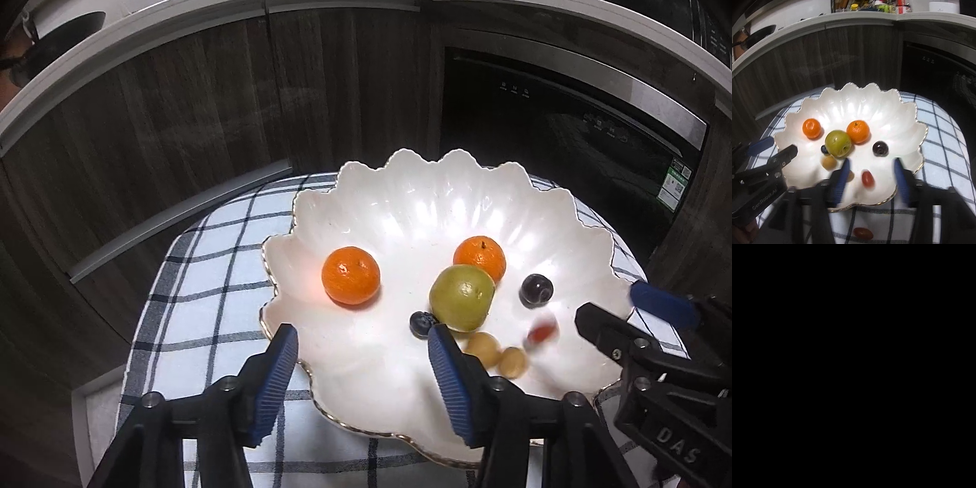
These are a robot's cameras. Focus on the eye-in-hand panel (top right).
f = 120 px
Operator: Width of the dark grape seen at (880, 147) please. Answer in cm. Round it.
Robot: Approximately 3 cm.
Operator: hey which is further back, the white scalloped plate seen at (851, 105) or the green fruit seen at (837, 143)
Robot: The white scalloped plate is the farther one.
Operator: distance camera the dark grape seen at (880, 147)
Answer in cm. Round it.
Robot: Somewhere near 20 cm.
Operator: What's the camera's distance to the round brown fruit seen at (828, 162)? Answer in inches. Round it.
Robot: Somewhere near 7 in.
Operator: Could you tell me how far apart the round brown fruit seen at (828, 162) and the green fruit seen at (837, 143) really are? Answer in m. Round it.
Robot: Roughly 0.04 m.
